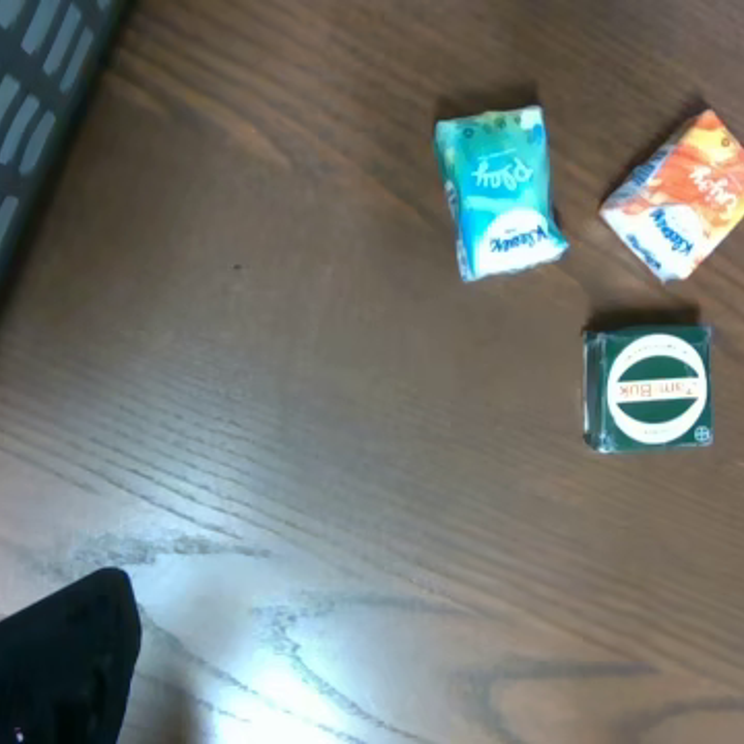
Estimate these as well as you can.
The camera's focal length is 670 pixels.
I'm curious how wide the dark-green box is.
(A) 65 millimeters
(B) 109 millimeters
A
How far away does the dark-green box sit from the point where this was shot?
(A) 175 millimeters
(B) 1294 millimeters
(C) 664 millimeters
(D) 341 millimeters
D
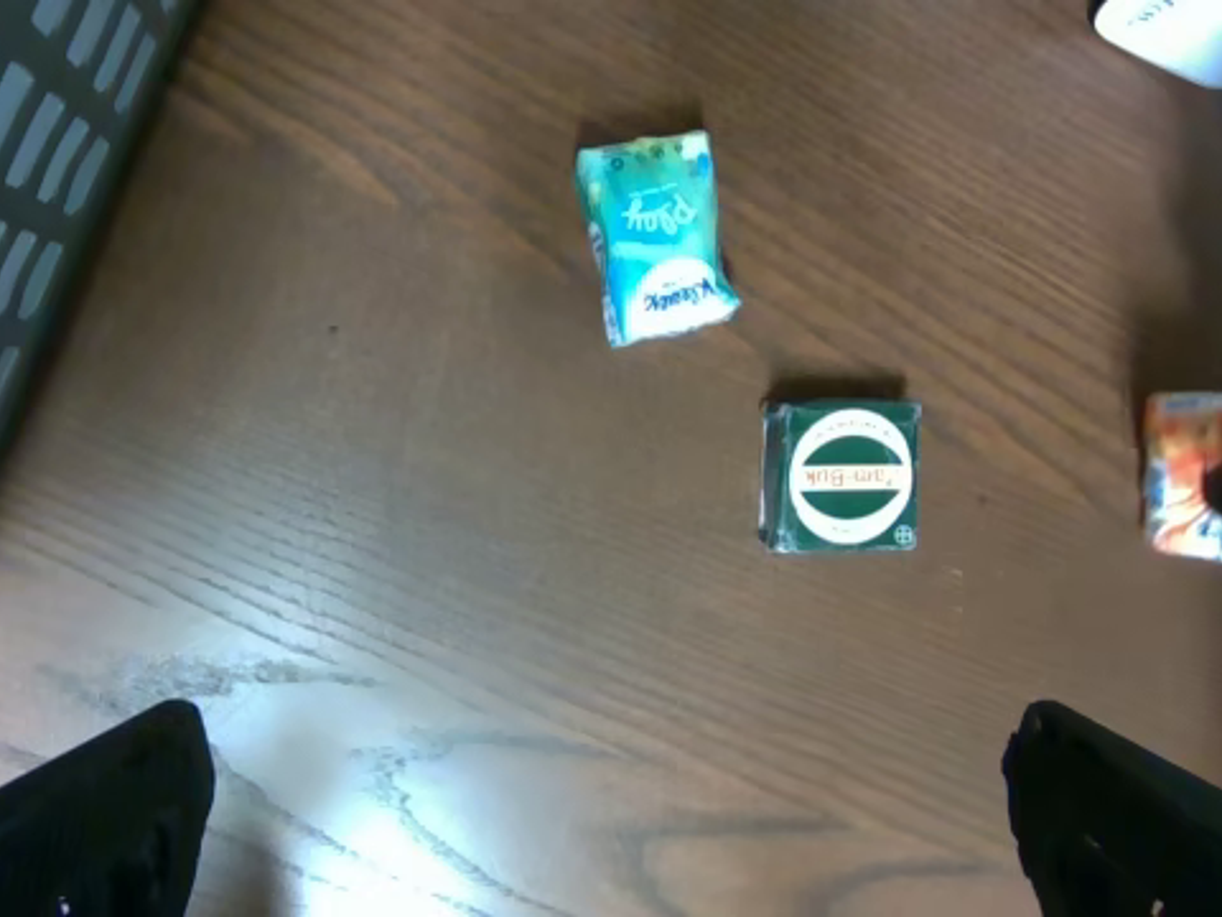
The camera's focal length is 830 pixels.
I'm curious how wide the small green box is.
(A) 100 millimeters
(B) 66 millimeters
B
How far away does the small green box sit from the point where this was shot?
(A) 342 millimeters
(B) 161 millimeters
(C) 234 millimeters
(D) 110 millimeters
A
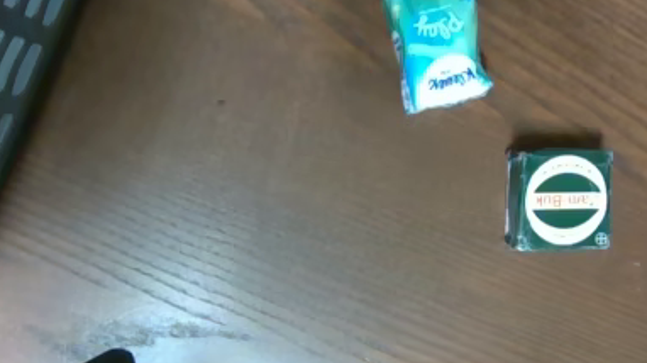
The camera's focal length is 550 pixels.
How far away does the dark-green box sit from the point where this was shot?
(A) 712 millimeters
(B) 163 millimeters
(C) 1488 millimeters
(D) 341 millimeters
D
